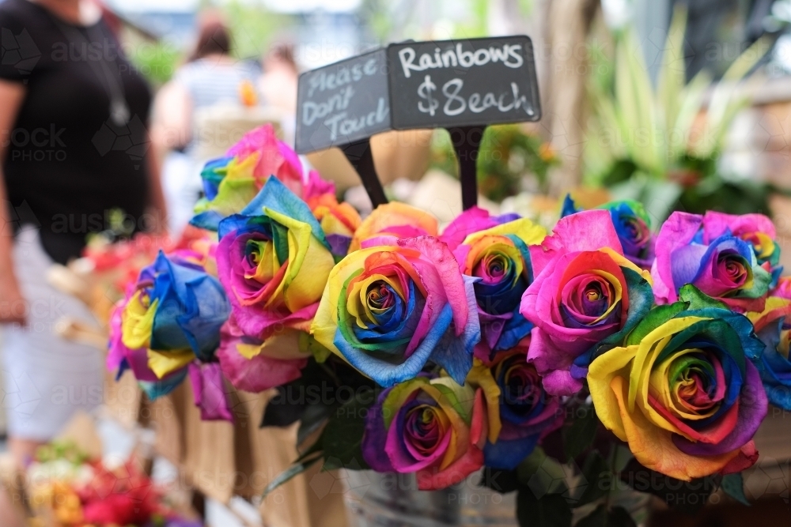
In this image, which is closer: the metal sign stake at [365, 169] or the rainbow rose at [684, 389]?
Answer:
The rainbow rose.
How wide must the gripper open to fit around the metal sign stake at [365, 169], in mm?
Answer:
8 mm.
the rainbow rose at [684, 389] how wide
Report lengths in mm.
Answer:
66 mm.
